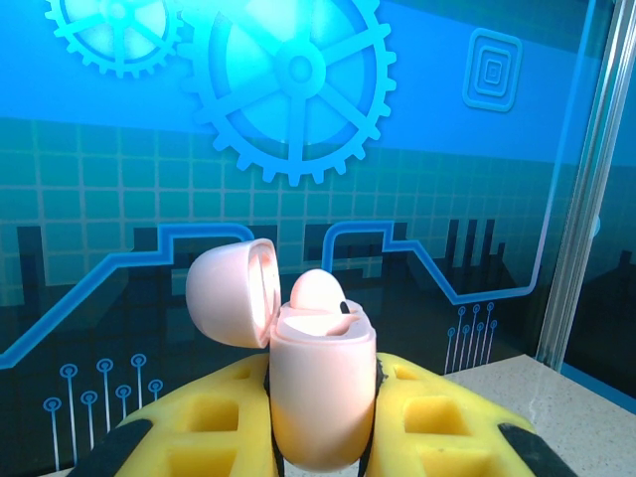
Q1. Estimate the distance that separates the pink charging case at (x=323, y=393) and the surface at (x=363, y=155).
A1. 507 mm

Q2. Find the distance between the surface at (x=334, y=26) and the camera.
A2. 490 mm

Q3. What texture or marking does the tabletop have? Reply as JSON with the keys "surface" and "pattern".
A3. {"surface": "tabletop", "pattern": "speckled"}

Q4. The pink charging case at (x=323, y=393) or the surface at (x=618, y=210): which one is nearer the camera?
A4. the pink charging case at (x=323, y=393)

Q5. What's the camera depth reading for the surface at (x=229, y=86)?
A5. 453 mm

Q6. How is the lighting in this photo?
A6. Bright, with a strong blue tint behind

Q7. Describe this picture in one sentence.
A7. Yellow gripper fingers hold a small pale pink case with its lid open, in front of a blue wall decorated with gears and circuit-like lines.

